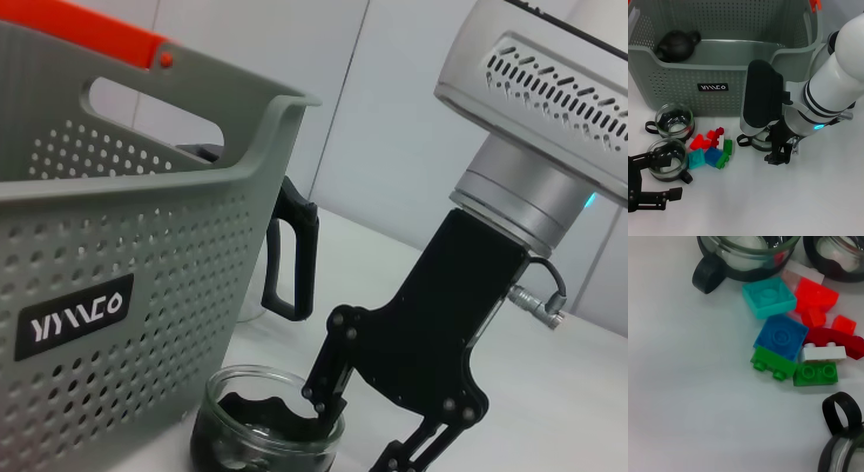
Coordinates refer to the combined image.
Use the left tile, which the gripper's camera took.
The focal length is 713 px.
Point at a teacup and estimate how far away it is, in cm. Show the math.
Location: (266, 443)
Edges: (194, 430), (327, 471)
Span in pixels = √((327 − 194)² + (471 − 430)²) = 139 px
Physical span ≈ 7.2 cm
Depth = focal length × physical span ÷ span in pixels = 713 × 7.2 ÷ 139 = 36.9 cm
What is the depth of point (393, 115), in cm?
95.5
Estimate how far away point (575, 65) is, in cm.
28.0
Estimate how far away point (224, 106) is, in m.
0.439
